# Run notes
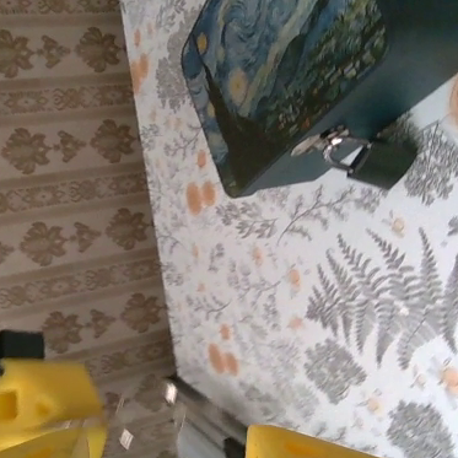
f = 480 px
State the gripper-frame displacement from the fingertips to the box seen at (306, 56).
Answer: To get to the box seen at (306, 56): 7.6 centimeters right, 6.5 centimeters up and 20.4 centimeters forward.
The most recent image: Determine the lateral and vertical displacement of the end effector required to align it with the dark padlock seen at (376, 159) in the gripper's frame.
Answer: 12.8 centimeters right and 0.9 centimeters up in the gripper's own frame.
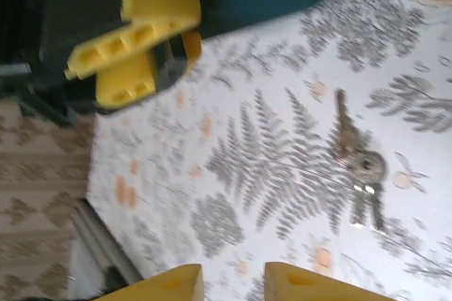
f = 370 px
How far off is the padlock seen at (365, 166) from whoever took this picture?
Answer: 19.3 centimeters, roughly.
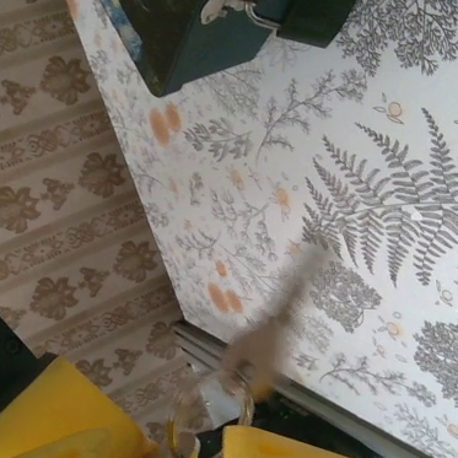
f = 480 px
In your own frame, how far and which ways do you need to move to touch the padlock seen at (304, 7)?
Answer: Roughly 7.0 centimeters right, 8.7 centimeters up and 19.4 centimeters forward.
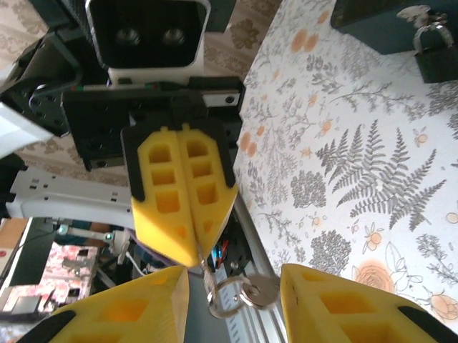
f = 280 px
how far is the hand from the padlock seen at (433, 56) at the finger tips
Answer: Looks like 24.8 centimeters.
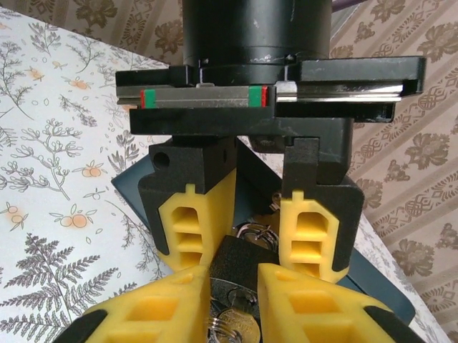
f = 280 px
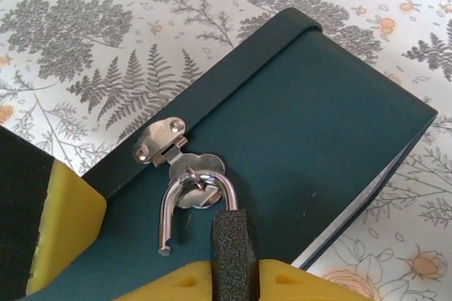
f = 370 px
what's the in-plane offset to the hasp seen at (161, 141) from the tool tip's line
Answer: Shift 2.6 centimeters left and 1.4 centimeters up.
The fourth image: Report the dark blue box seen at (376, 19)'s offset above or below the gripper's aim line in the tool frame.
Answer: Moving 8.9 centimeters up aligns it.
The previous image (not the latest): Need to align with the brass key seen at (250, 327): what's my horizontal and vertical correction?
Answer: Approximately 0.6 centimeters right and 2.3 centimeters down.
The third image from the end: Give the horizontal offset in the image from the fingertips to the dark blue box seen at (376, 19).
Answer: Roughly 12.4 centimeters right for the dark blue box seen at (376, 19).
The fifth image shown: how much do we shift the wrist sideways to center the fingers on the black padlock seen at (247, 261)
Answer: My estimate is 0.5 centimeters right.
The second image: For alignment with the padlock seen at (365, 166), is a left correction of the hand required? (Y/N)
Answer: N
